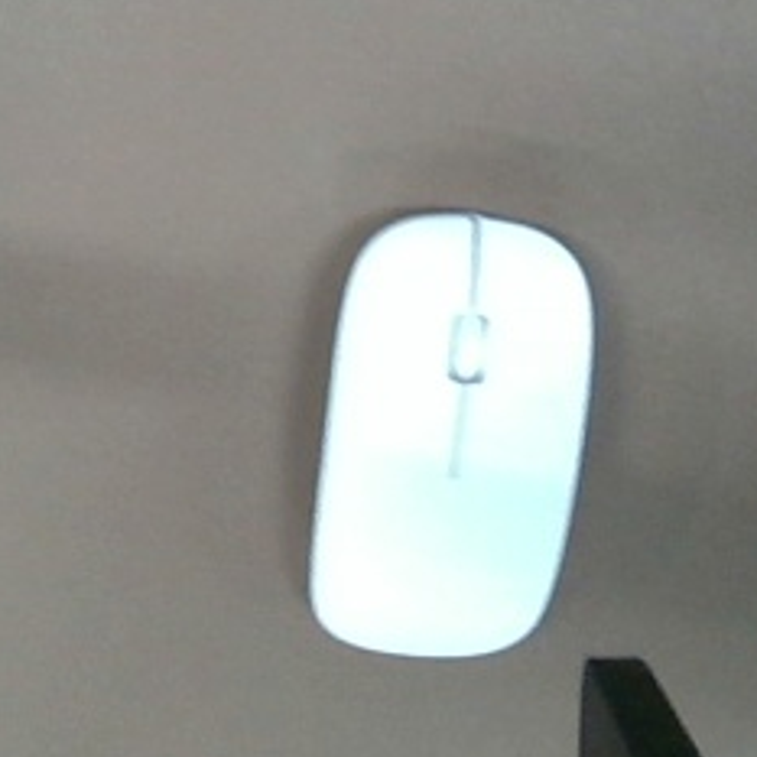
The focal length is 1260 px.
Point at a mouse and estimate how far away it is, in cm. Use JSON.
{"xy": [456, 423], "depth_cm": 27.9}
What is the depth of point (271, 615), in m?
0.32
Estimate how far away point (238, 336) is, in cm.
29.9
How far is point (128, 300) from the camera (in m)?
0.30
